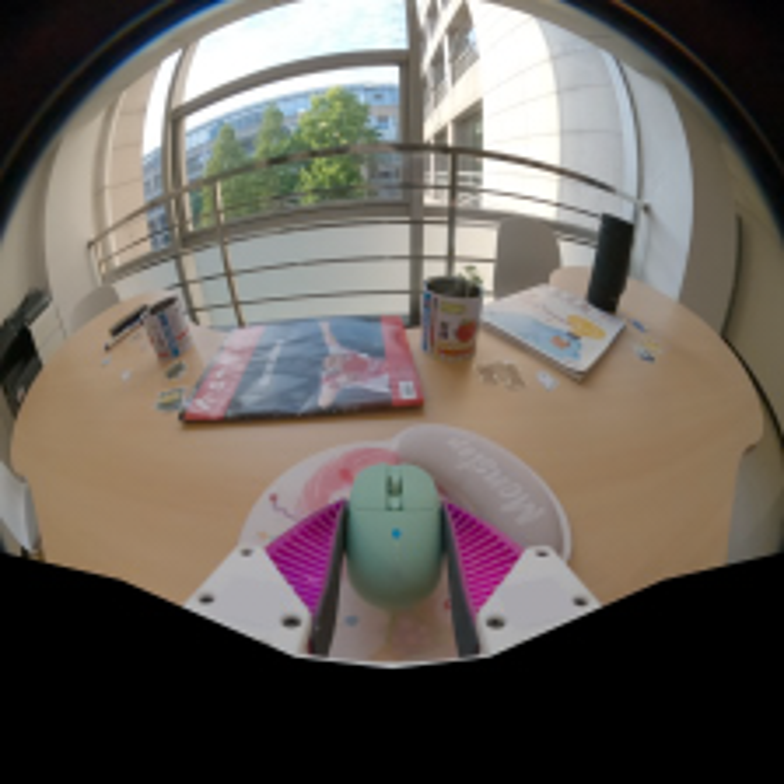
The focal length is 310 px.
### After exchanging the positions of the mouse and the cup, would the camera see the cup as the nearer of the two?
yes

### If a cord tied at the lens exactly reached the mouse, would it be too short for the book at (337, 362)?
yes

